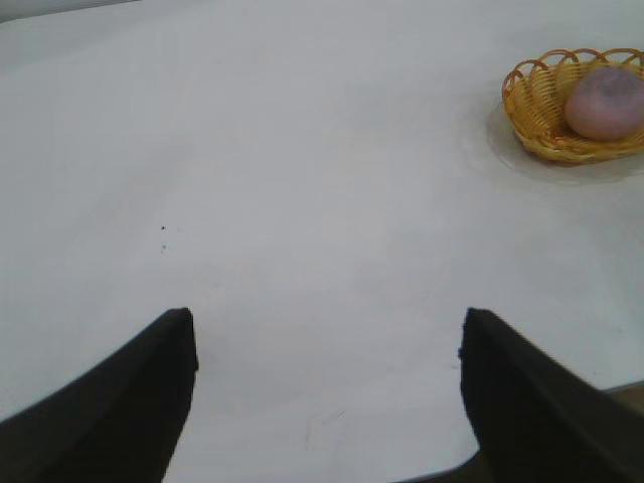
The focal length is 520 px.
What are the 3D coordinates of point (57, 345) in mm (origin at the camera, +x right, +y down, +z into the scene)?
(-198, 86, 384)

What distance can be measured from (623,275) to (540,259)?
5.9 centimetres

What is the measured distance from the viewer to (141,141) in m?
0.50

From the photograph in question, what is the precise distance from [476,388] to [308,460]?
0.820 feet

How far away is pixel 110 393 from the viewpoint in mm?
84

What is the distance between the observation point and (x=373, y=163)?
47.1 cm

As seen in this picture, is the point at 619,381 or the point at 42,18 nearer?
the point at 619,381

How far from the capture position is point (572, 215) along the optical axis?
1.404 ft

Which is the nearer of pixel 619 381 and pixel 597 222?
pixel 619 381

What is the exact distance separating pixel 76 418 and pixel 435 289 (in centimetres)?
34.0

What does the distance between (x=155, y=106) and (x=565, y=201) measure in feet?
1.30

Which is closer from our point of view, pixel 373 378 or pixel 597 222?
pixel 373 378

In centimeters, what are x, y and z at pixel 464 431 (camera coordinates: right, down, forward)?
(8.7, 13.1, 33.7)

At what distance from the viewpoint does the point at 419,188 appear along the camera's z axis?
452mm

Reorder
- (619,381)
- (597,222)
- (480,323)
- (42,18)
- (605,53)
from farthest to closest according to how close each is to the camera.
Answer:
1. (42,18)
2. (605,53)
3. (597,222)
4. (619,381)
5. (480,323)

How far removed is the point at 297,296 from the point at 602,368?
218mm

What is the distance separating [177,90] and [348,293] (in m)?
0.30

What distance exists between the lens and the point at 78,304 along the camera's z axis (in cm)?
40.2

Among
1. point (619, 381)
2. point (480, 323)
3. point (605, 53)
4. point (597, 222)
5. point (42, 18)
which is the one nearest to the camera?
point (480, 323)

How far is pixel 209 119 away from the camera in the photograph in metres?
0.52

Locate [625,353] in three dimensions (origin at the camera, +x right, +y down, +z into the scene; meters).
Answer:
(0.204, 0.086, 0.360)

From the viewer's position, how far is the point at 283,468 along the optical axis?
1.082 feet

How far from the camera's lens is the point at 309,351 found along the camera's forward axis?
37.1 centimetres
